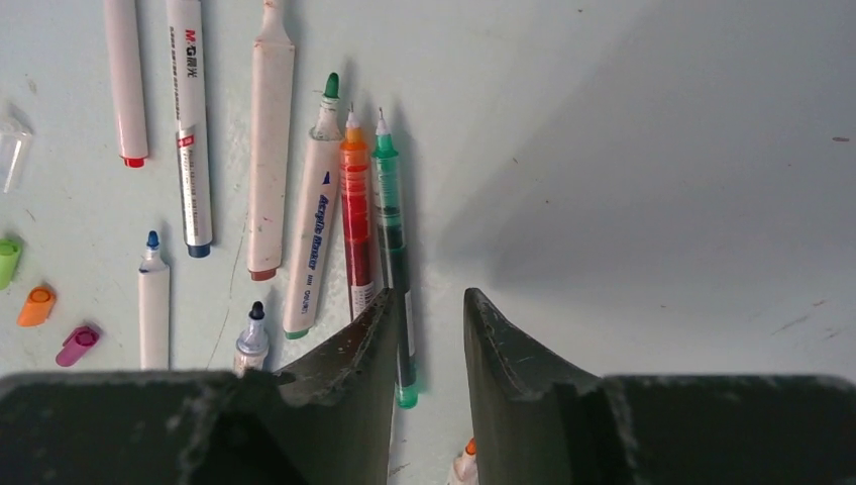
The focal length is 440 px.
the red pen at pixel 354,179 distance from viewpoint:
14.5 centimetres.
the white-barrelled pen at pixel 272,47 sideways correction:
Left 4.8 centimetres.
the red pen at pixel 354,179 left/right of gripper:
Left.
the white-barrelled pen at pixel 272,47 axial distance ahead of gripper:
5.0 centimetres.
